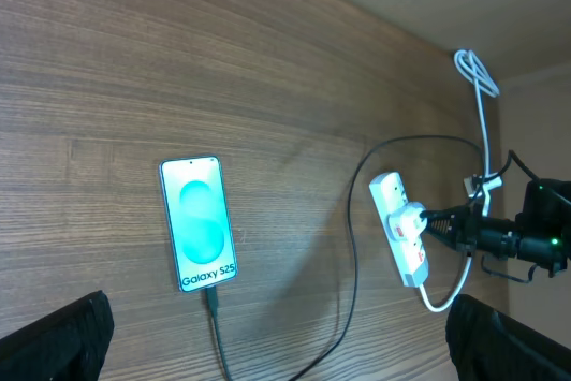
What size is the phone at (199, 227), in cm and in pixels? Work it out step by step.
True size ≈ 14.4 cm
Endpoints: (188, 157), (209, 285)
Size in the image = √((209 - 188)² + (285 - 157)²) = 130 px
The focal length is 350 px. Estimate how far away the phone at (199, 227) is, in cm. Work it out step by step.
Distance from the camera = focal length · true size / size in the image = 350 · 14.4 / 130 = 38.8 cm
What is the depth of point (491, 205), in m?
0.814
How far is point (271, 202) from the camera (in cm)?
45.3
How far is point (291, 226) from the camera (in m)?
0.469
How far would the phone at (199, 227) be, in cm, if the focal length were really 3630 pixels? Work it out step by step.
Distance from the camera = focal length · true size / size in the image = 3630 · 14.4 / 130 = 402.1 cm
